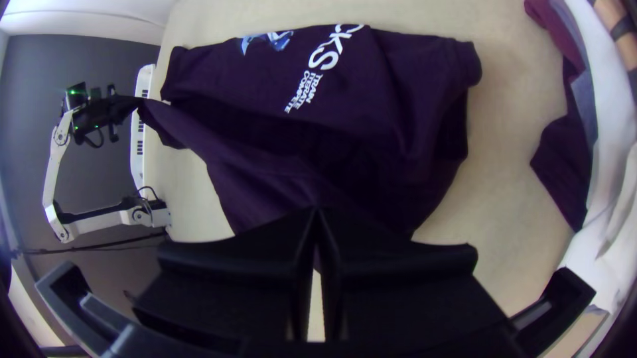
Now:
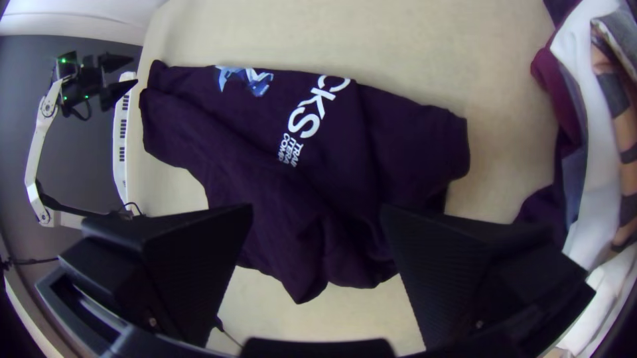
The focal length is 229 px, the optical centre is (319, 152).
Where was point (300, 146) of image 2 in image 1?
[319, 77]
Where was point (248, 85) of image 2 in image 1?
[270, 43]
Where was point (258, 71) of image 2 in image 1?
[279, 33]
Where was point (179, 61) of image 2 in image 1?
[199, 43]
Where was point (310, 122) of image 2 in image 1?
[330, 58]
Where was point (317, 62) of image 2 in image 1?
[333, 20]
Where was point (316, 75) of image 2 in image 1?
[333, 25]
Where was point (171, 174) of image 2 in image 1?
[189, 152]
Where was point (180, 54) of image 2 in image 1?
[200, 38]
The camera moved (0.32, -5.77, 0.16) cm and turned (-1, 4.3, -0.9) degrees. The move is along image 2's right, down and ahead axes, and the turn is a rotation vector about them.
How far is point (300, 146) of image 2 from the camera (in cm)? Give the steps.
Match in image 1: (319, 77)
Lens distortion: small
Without the rotation = (319, 77) rotated by (1, -4.3, 0.9) degrees = (303, 72)
Parallax in y = 72 - 146 = -74 px
Pixels from centre = 72 - 152 = -80 px
Depth = (focal length * move down - pixels from centre * move ahead) / parallax = (229 * (-5.77) - (-80) * 0.16) / (-74) = (-1321.33 - (-12.8)) / (-74) = -1308.53 / (-74) = 17.7 cm
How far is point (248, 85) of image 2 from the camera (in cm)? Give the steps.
Match in image 1: (270, 43)
Lens distortion: too large to triangulate
Estimated depth: about 22.3 cm
